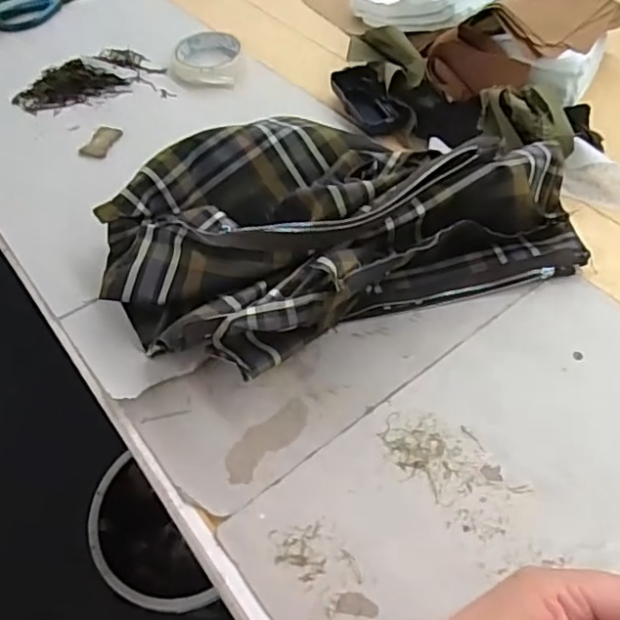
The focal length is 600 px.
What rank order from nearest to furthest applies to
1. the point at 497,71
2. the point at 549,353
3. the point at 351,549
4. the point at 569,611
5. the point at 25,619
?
1. the point at 569,611
2. the point at 351,549
3. the point at 549,353
4. the point at 497,71
5. the point at 25,619

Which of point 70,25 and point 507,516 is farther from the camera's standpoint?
point 70,25

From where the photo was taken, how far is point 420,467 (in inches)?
16.25

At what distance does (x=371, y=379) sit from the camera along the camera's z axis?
45.7cm

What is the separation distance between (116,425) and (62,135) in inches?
15.41

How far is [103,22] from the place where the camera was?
2.752 ft

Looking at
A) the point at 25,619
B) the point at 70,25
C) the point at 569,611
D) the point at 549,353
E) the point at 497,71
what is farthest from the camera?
the point at 25,619

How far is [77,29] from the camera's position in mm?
836

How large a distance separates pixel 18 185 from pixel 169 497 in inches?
15.47

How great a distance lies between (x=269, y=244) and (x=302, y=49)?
1.447 ft

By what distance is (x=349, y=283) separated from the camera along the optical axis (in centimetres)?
42.3

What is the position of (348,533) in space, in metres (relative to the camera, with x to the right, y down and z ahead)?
(0.025, 0.145, 0.387)

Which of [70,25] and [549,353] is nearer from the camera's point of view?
[549,353]

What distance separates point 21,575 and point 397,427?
1.466 m

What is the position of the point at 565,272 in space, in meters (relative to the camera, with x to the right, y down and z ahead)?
(0.218, -0.032, 0.509)

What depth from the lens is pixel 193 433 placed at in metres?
0.437

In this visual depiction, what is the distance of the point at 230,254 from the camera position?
1.528ft

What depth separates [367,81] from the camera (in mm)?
692

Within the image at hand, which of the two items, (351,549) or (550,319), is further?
(550,319)

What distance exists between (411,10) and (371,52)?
63 millimetres

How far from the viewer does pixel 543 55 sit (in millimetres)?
590

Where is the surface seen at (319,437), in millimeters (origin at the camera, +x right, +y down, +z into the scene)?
(7, 92, 430)

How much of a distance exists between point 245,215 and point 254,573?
317 mm
